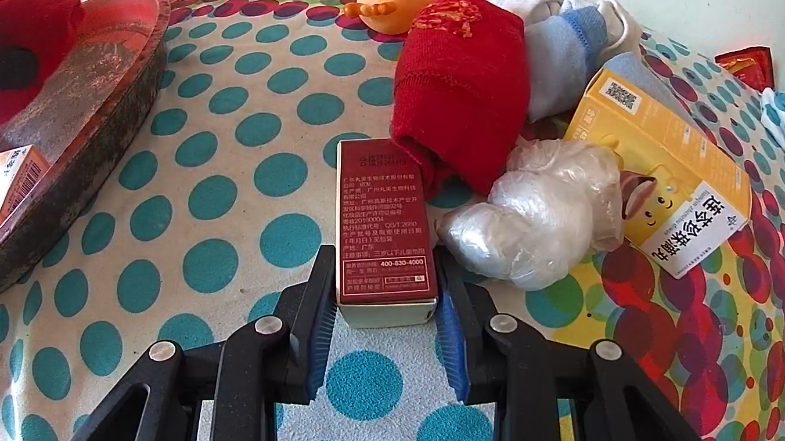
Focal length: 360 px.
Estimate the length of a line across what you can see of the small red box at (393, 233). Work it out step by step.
True size ≈ 2.7 cm
Endpoints: (338, 233), (428, 233)
Size in pixels = 428 − 338 = 90 px
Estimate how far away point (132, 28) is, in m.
0.256
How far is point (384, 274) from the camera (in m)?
0.097
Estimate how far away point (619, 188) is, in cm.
10.1
